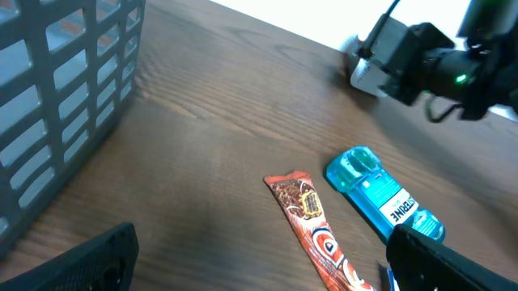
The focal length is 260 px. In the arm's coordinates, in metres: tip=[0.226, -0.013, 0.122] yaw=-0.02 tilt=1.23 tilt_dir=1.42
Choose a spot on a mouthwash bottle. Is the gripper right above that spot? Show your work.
Mouthwash bottle: pixel (357, 175)
Where the gripper would land: below the picture
Error right in the picture ≈ 0.149 m
Error up in the picture ≈ 0.136 m
Picture right, in the arm's axes = (cos(yaw), sin(yaw)) = (cos(-0.02), sin(-0.02)) = (1.000, -0.020)
Picture up, in the arm's axes = (-sin(yaw), cos(yaw)) = (0.020, 1.000)
Move = error right · picture right + error up · picture up = 0.149 · (1.000, -0.020) + 0.136 · (0.020, 1.000) = (0.152, 0.133) m
New position = tip + move = (0.226, -0.013) + (0.152, 0.133) = (0.378, 0.120) m
Length of the move = √(0.152² + 0.133²) = 0.202 m
Lined up (within 0.02 m)? 0.202 ≥ 0.02, so no
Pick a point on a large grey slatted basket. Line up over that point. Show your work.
Large grey slatted basket: pixel (70, 39)
Where the gripper would land: below the picture
Error right in the picture ≈ -0.099 m
Error up in the picture ≈ 0.084 m
Picture right, in the arm's axes = (cos(yaw), sin(yaw)) = (cos(-0.02), sin(-0.02)) = (1.000, -0.020)
Picture up, in the arm's axes = (-sin(yaw), cos(yaw)) = (0.020, 1.000)
Move = error right · picture right + error up · picture up = -0.099 · (1.000, -0.020) + 0.084 · (0.020, 1.000) = (-0.097, 0.086) m
New position = tip + move = (0.226, -0.013) + (-0.097, 0.086) = (0.129, 0.073) m
Length of the move = √((-0.097)² + 0.086²) = 0.130 m
Lined up before moving (within 0.02 m)? 0.130 ≥ 0.02, so no
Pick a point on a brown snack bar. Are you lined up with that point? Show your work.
Brown snack bar: pixel (292, 187)
Where the gripper would land: below the picture
Error right in the picture ≈ 0.077 m
Error up in the picture ≈ 0.113 m
Picture right, in the arm's axes = (cos(yaw), sin(yaw)) = (cos(-0.02), sin(-0.02)) = (1.000, -0.020)
Picture up, in the arm's axes = (-sin(yaw), cos(yaw)) = (0.020, 1.000)
Move = error right · picture right + error up · picture up = 0.077 · (1.000, -0.020) + 0.113 · (0.020, 1.000) = (0.079, 0.111) m
New position = tip + move = (0.226, -0.013) + (0.079, 0.111) = (0.305, 0.098) m
Length of the move = √(0.079² + 0.111²) = 0.136 m
Lined up (within 0.02 m)? 0.136 ≥ 0.02, so no
